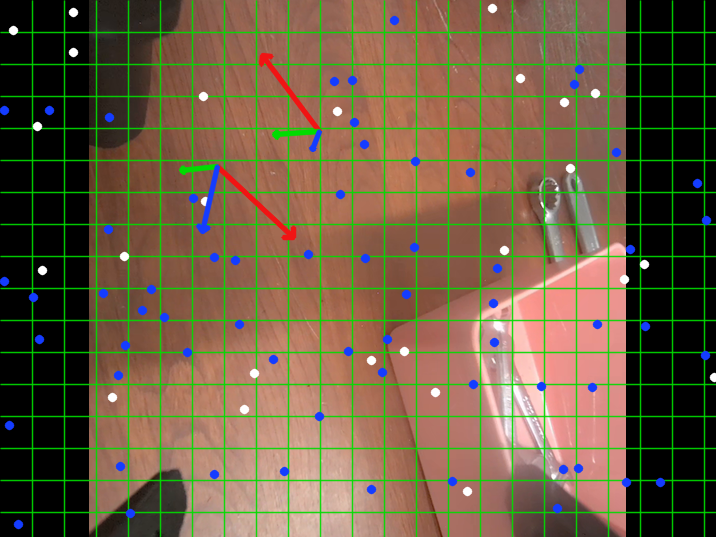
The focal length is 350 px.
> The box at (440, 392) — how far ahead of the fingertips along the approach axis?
8.0cm
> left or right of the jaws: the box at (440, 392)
right
